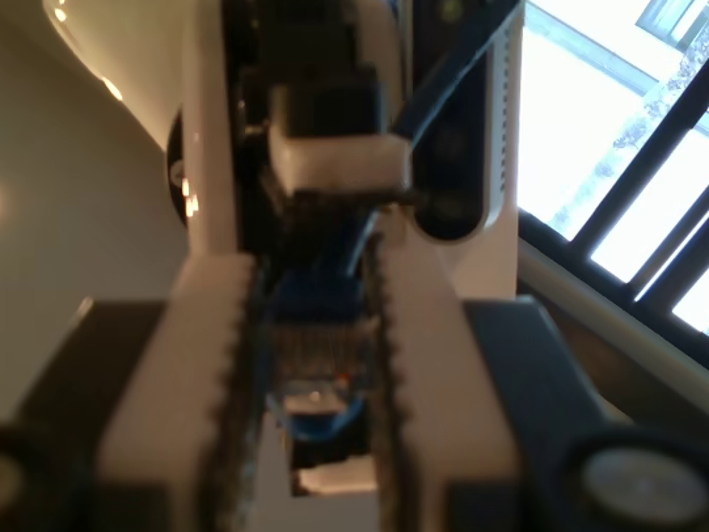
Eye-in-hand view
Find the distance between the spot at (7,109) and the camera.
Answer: Looks like 2.34 m.
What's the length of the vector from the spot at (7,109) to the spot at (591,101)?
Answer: roughly 1.80 m
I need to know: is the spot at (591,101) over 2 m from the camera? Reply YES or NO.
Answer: YES
